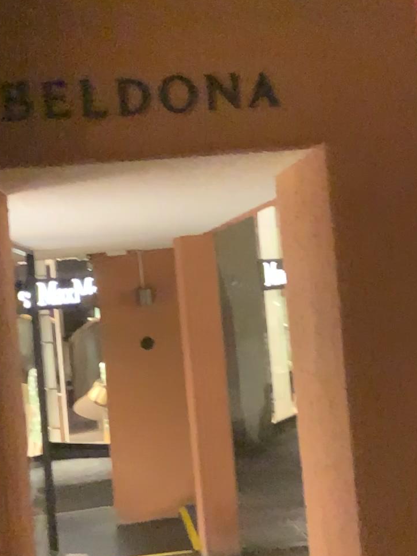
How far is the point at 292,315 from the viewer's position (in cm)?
283

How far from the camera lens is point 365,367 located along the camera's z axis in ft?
7.91

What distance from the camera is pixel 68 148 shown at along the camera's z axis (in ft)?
7.70

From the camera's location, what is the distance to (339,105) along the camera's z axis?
2.40 meters

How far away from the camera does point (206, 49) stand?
2364 millimetres

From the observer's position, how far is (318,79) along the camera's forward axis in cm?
240

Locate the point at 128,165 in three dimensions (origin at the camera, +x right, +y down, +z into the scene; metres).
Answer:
(-0.21, -0.30, 2.45)

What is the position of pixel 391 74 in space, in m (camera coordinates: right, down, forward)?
(0.49, -0.54, 2.41)

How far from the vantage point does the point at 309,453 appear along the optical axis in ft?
9.61

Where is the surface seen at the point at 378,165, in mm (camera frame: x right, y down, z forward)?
(451, -298, 2409)

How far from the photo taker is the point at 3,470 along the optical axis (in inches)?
93.2

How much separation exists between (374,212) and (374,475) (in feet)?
2.27

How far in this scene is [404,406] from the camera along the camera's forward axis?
94.8 inches
